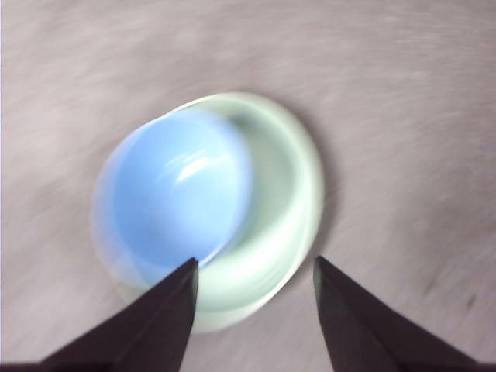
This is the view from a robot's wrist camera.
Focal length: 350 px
The lateral shift required before the jaws line up with the blue bowl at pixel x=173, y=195 is 8 centimetres left.
Depth-wise, along the approach, the blue bowl lies in front of the fingers by 19 centimetres.
